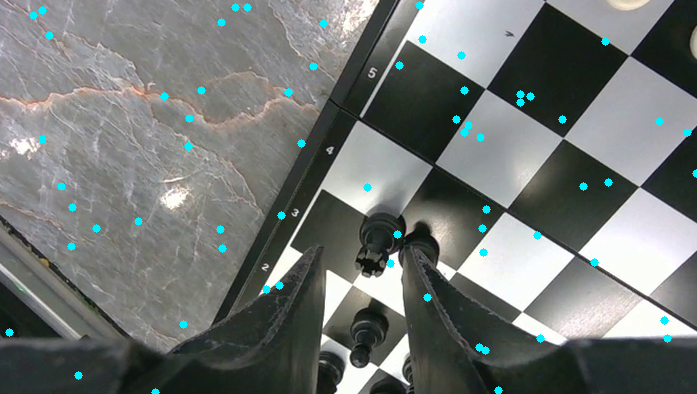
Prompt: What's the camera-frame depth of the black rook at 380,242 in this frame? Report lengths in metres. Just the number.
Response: 0.169

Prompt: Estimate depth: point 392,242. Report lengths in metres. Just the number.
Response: 0.172

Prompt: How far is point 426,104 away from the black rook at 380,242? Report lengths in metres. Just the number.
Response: 0.053

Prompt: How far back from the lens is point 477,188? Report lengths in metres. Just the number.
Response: 0.166

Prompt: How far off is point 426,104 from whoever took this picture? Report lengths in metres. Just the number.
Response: 0.160

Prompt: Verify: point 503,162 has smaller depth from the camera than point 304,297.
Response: No

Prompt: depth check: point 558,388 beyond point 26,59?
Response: No

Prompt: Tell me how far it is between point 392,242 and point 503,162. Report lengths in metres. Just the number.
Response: 0.050

